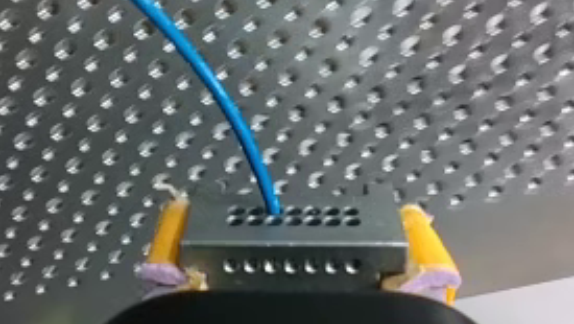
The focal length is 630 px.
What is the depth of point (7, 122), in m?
0.319
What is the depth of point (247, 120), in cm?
31.7
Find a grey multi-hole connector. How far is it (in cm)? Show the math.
Position in the image: (330, 245)
Edges: (182, 243), (405, 243)
Size in pixels = 405 - 182 = 223 px
True size ≈ 3.9 cm
Depth = focal length × true size / size in pixels = 630 × 3.9 / 223 = 11.0 cm
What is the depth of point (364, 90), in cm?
30.9
